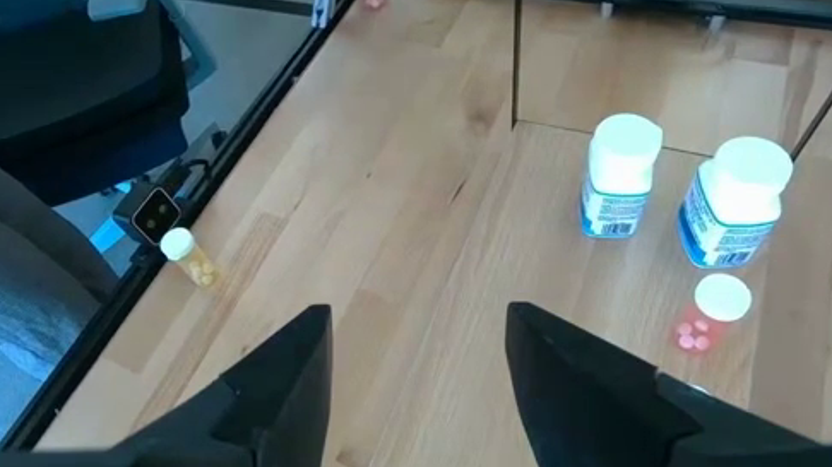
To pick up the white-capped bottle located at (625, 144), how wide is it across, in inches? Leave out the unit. 1.6
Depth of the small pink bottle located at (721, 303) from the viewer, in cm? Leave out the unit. 30.1
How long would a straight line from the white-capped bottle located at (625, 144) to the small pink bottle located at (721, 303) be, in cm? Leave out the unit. 10.8
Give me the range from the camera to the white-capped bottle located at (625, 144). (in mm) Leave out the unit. 341
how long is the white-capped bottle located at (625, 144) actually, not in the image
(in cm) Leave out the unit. 8.8
